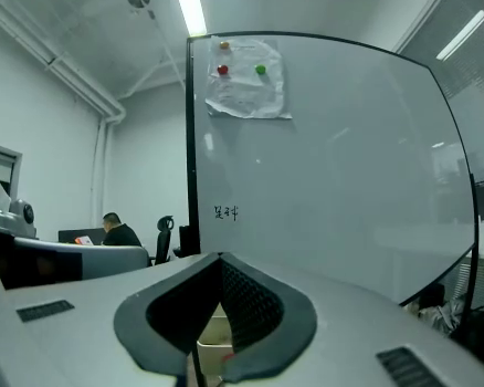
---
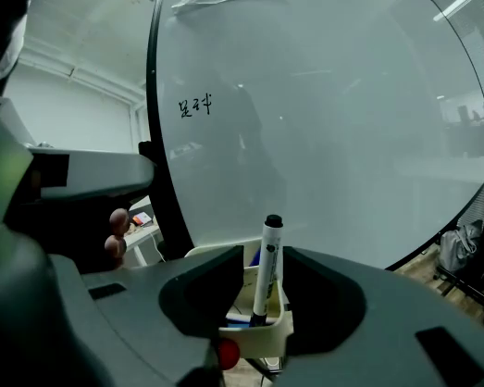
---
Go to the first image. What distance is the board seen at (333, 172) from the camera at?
14 inches
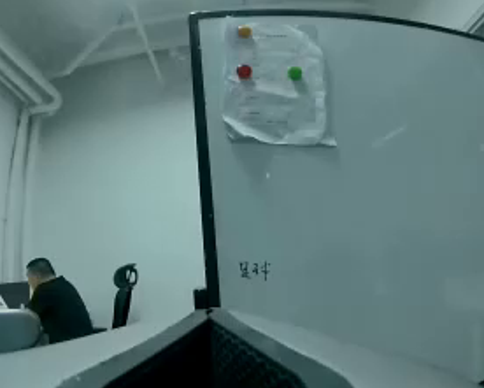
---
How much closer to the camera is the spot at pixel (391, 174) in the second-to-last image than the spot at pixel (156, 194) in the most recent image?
86 inches
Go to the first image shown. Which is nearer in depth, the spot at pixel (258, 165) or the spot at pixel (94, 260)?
The spot at pixel (94, 260)
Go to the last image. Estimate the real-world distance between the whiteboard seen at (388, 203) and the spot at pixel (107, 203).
93 inches
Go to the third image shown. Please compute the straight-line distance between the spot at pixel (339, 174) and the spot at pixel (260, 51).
11 inches
